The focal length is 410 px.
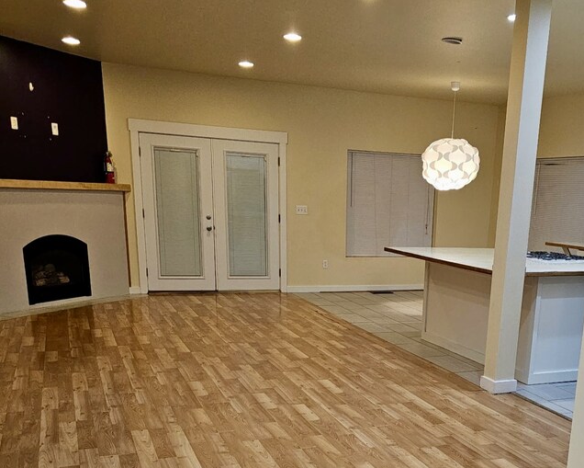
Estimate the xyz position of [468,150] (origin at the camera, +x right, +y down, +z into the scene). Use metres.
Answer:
(1.65, -0.78, 3.82)

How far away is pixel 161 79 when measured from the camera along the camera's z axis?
4.86 metres

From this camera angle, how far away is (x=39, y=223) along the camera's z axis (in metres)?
4.38

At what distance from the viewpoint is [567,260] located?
9.89 feet

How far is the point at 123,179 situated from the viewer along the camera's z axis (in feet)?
16.0

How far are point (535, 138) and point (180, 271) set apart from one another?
4162 mm

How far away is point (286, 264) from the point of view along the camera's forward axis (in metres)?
5.57

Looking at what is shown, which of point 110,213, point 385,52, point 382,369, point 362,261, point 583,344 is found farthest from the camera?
point 362,261

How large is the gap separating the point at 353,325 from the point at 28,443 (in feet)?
9.44

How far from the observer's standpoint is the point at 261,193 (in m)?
5.41

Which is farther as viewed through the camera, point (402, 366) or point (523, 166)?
point (402, 366)

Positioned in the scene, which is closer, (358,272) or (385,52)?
(385,52)

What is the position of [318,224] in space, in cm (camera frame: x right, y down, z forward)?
(36, -13, 564)

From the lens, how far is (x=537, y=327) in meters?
2.81

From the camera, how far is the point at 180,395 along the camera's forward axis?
101 inches

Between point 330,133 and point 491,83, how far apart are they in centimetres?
206

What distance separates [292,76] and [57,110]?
2648 mm

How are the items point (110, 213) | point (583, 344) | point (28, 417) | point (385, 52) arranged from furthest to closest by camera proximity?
point (110, 213) → point (385, 52) → point (28, 417) → point (583, 344)

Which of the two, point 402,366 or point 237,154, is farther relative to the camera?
point 237,154

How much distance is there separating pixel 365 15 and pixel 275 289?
3.55 metres

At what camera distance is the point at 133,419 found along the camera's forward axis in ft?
7.47

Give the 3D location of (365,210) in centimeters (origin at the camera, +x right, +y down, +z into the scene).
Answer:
(104, -34, 583)

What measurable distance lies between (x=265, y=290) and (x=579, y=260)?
359 cm
